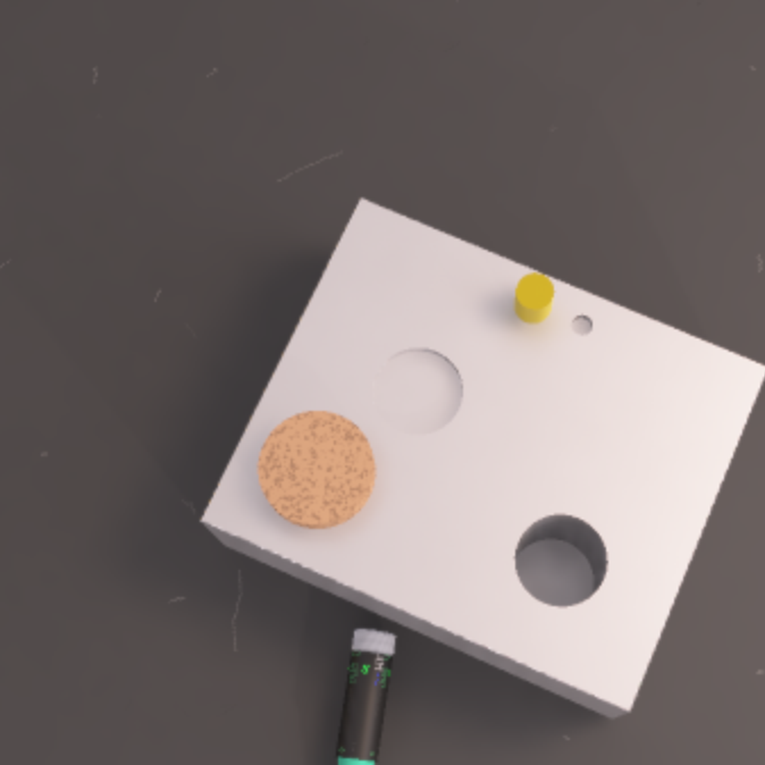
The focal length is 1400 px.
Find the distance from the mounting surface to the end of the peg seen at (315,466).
Approximately 11 mm.
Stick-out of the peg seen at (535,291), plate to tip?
Approximately 18 mm.
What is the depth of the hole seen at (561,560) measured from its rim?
Approximately 61 mm.
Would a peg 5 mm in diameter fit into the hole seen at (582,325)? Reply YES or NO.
YES.
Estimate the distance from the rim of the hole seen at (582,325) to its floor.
Approximately 4 mm.
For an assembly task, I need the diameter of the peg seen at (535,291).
Approximately 16 mm.
